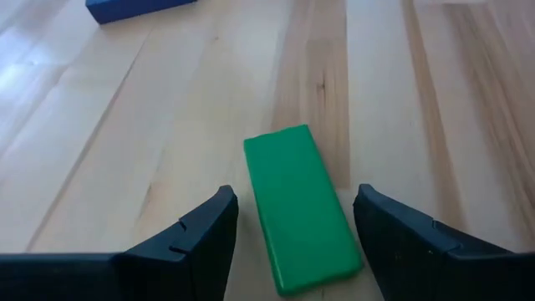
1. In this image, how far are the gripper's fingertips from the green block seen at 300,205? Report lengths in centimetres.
approx. 1.3 cm
